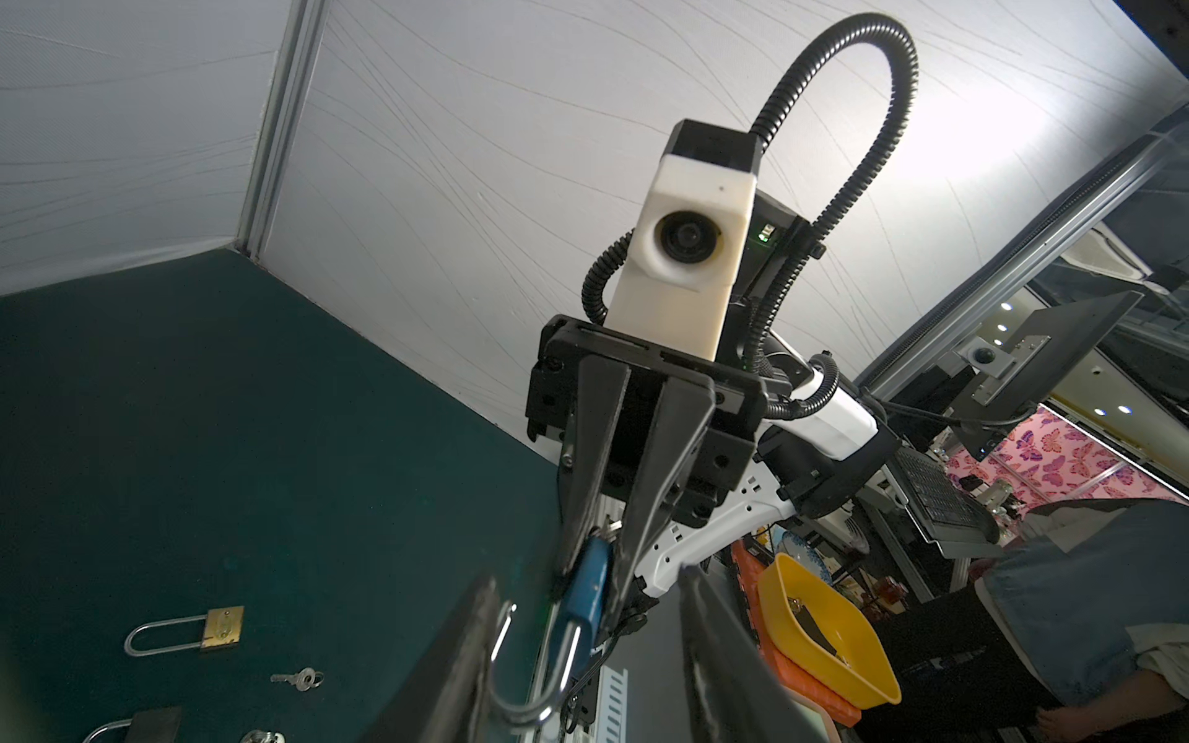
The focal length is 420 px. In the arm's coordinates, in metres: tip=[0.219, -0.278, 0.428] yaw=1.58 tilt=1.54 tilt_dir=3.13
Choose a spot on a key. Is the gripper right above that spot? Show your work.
Key: at (307, 679)
Spot straight below the gripper: (540, 642)
Offset right in the image ≈ -0.032 m
Offset up in the image ≈ 0.146 m (measured in the arm's xy plane; from this camera angle, the point appears below the landing spot)
Image right, in the arm's axes = (cos(yaw), sin(yaw)) = (cos(1.58), sin(1.58)) = (-0.009, 1.000)
Image up, in the arm's axes = (-sin(yaw), cos(yaw)) = (-1.000, -0.009)
Move = offset right × image right + offset up × image up = -0.032 × (-0.009, 1.000) + 0.146 × (-1.000, -0.009) = (-0.146, -0.033) m
Goal = tip + move = (0.219, -0.278) + (-0.146, -0.033) = (0.073, -0.311) m
Length of the move = √((-0.146)² + (-0.033)²) = 0.150 m
Lined up (within 0.02 m)? 0.150 ≥ 0.02, so no
